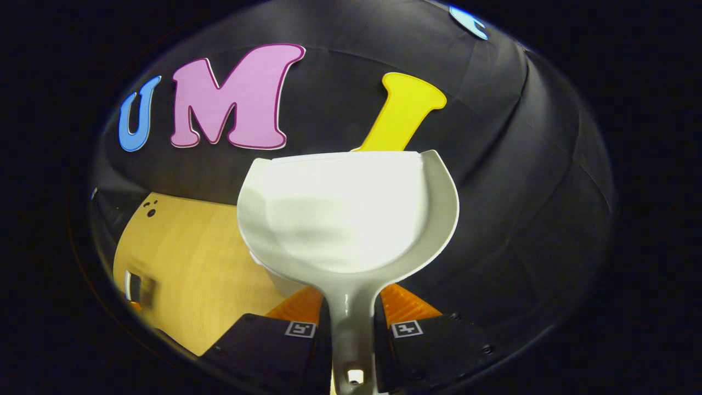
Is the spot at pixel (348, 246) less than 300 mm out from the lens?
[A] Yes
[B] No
A
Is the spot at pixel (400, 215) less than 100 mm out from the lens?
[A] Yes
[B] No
B
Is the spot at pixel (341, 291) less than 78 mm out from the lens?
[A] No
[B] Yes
A
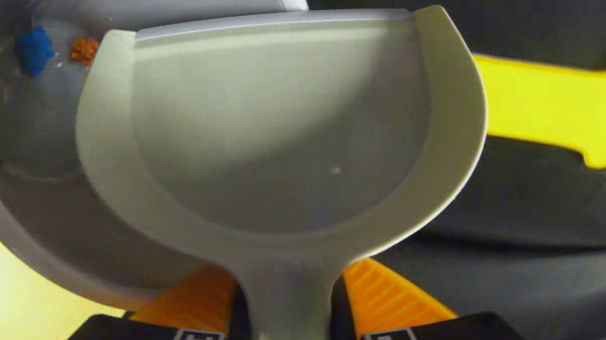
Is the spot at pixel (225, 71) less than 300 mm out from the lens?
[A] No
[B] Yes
B
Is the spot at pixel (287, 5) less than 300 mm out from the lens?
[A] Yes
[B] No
A
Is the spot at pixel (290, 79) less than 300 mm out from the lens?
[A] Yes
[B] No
A
